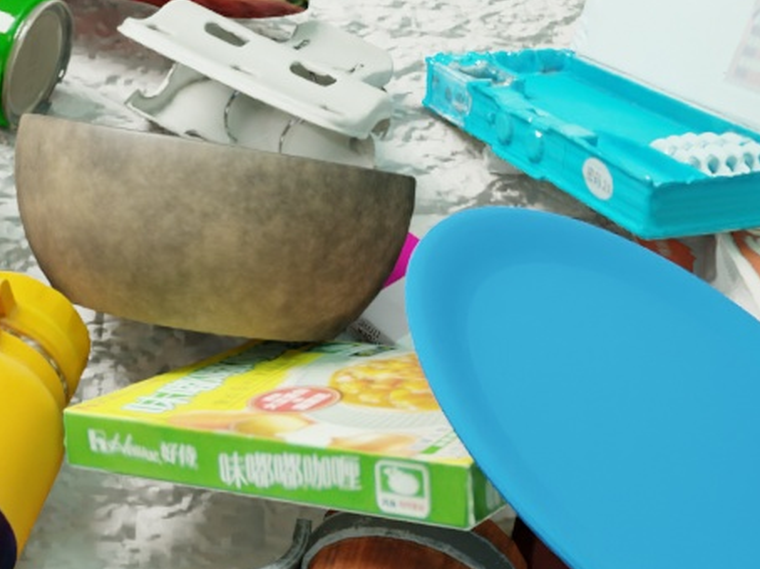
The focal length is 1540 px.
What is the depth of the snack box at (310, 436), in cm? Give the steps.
Edges: (64, 433), (503, 500)
Actual size ~ 16.4 cm
Size in pixels = sqrt((503 - 64)**2 + (500 - 433)**2) = 444 px
Distance = focal length * actual size / size in pixels = 1540 * 16.4 / 444 = 56.9 cm
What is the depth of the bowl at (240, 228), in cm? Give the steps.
Edges: (17, 205), (394, 268)
Actual size ~ 15.6 cm
Size in pixels = sqrt((394 - 17)**2 + (268 - 205)**2) = 382 px
Distance = focal length * actual size / size in pixels = 1540 * 15.6 / 382 = 62.9 cm
